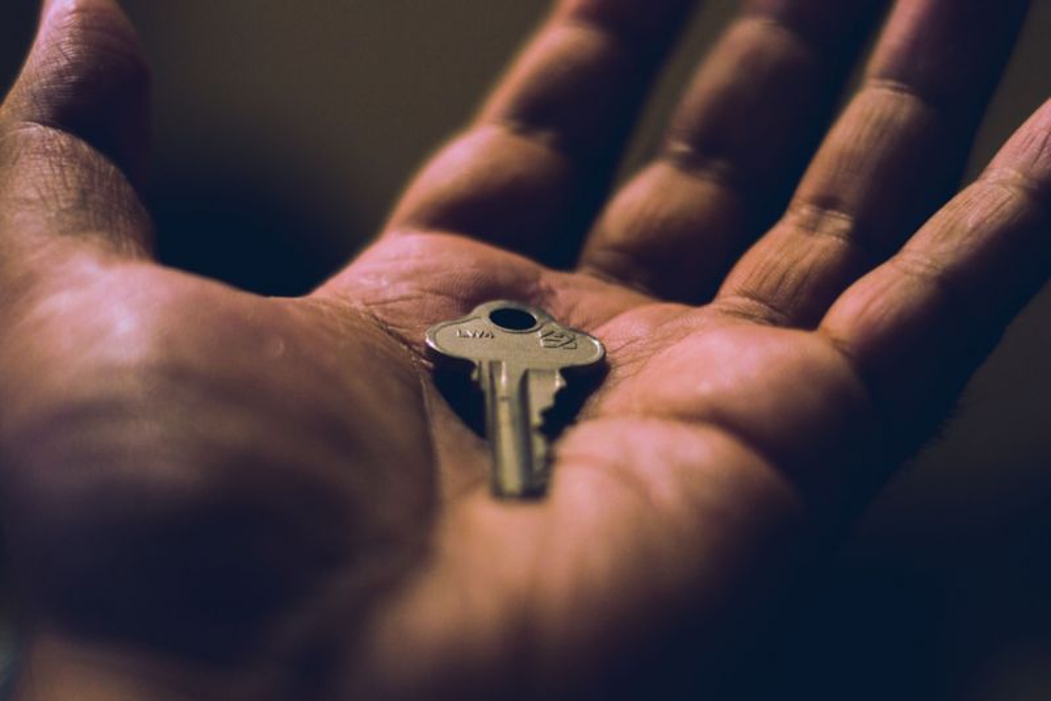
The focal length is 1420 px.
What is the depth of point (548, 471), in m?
0.179
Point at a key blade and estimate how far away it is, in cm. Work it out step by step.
Pixel: (509, 429)
Endpoints: (499, 361), (518, 498)
Span in the image = √((518 - 499)² + (498 - 361)²) = 138 px
Real span ≈ 1.8 cm
Depth = focal length × real span / span in the image = 1420 × 1.8 / 138 = 18.5 cm
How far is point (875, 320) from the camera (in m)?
0.187
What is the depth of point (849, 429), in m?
0.181
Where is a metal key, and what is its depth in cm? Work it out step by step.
Pixel: (516, 382)
Endpoints: (503, 301), (530, 495)
Span in the image = √((530 - 503)² + (495 - 301)²) = 196 px
Real span ≈ 2.8 cm
Depth = focal length × real span / span in the image = 1420 × 2.8 / 196 = 20.3 cm
